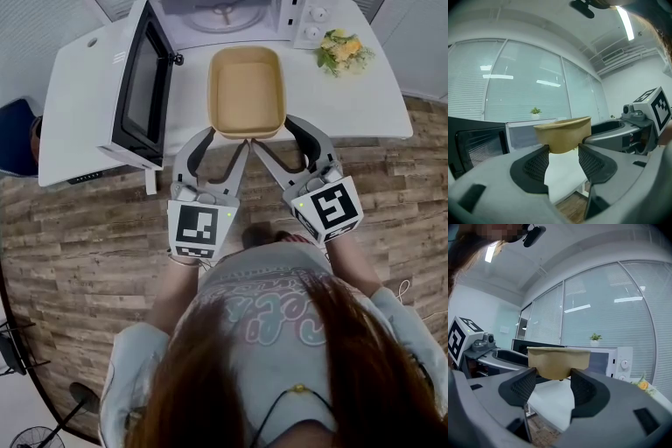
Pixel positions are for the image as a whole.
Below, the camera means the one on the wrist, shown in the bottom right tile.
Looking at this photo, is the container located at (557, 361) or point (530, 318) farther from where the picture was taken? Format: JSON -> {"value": "point (530, 318)"}
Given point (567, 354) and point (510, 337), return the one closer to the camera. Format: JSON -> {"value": "point (567, 354)"}
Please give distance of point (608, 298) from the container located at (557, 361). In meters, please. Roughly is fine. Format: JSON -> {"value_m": 0.9}
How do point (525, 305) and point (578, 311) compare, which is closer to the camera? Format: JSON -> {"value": "point (578, 311)"}
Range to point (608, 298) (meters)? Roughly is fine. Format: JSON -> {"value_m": 0.6}
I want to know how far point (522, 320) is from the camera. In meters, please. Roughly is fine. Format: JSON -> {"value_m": 2.1}
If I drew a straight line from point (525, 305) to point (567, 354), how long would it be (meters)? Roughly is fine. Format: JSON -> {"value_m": 2.5}
